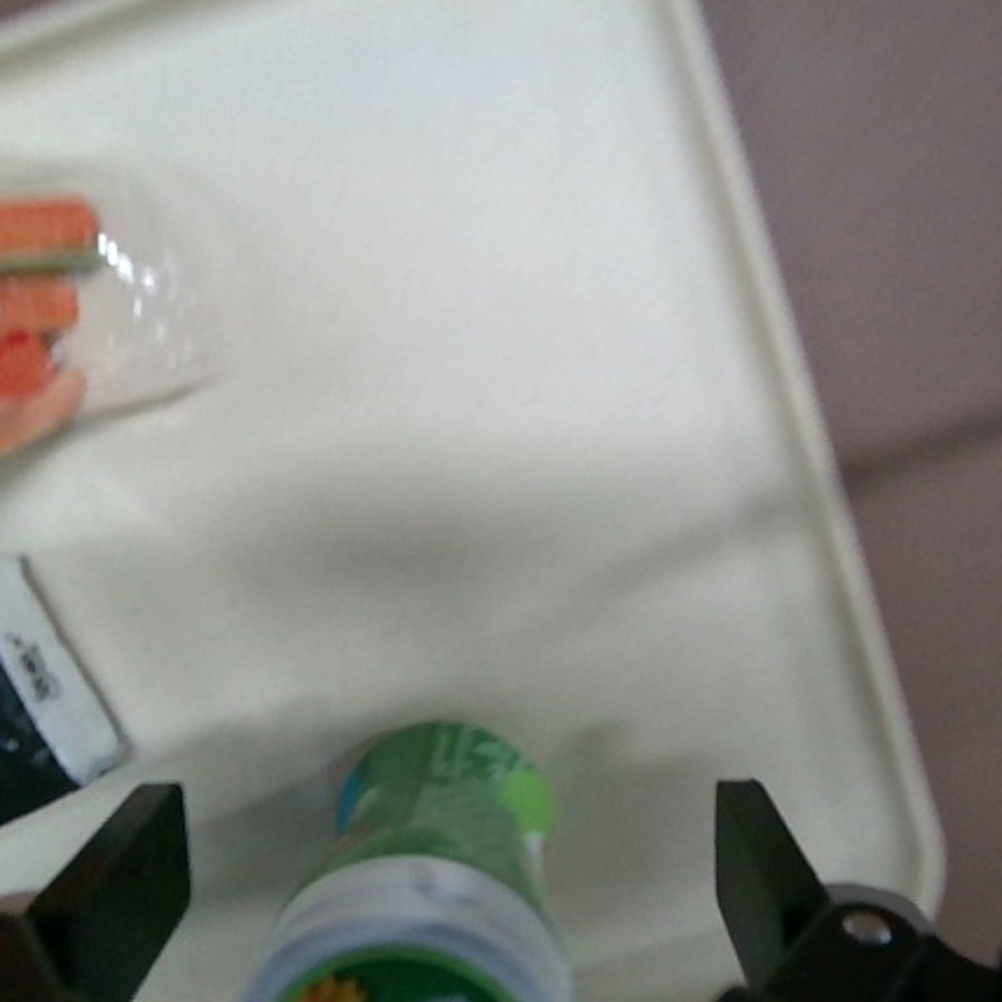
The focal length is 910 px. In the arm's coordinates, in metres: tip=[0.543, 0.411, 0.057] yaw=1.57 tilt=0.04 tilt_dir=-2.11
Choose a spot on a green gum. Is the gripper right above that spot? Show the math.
Green gum: pixel (427, 916)
Spot straight below the gripper: (459, 791)
Gap right in the picture ≈ -0.002 m
Gap up in the picture ≈ -0.004 m
Picture right, in the arm's axes = (cos(yaw), sin(yaw)) = (cos(1.57), sin(1.57)) = (0.001, 1.000)
Picture up, in the arm's axes = (-sin(yaw), cos(yaw)) = (-1.000, 0.001)
Move = gap right × picture right + gap up × picture up = -0.002 × (0.001, 1.000) + (-0.004) × (-1.000, 0.001) = (0.004, -0.002) m
Target = tip + move = (0.543, 0.411) + (0.004, -0.002) = (0.547, 0.409) m
Length of the move = √(0.004² + (-0.002)²) = 0.004 m
Lined up (within 0.02 m)? 0.004 < 0.02, so yes
